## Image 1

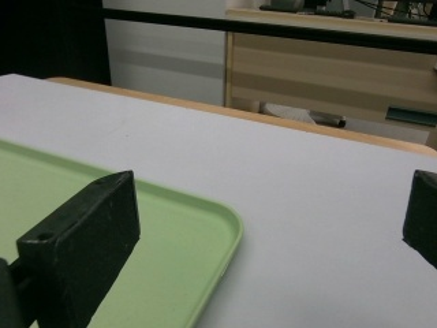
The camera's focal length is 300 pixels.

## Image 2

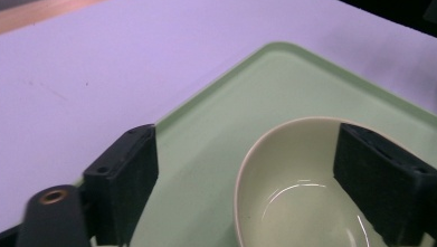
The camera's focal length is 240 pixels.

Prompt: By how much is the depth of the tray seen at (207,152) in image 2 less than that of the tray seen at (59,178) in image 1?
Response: 9.0cm

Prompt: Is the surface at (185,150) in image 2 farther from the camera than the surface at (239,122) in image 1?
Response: no

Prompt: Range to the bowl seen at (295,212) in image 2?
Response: 17.3cm

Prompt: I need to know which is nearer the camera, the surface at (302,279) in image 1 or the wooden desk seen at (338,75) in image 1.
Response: the surface at (302,279) in image 1

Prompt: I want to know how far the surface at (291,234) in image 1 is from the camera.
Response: 22.9cm

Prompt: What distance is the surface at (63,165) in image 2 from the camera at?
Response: 18.3cm

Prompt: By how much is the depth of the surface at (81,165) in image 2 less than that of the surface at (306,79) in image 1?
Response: 110.4cm

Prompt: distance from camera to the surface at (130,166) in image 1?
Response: 31.7cm

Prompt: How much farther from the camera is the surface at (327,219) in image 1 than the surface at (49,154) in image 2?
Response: 5.8cm

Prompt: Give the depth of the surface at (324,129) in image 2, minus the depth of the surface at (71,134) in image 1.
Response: -23.3cm

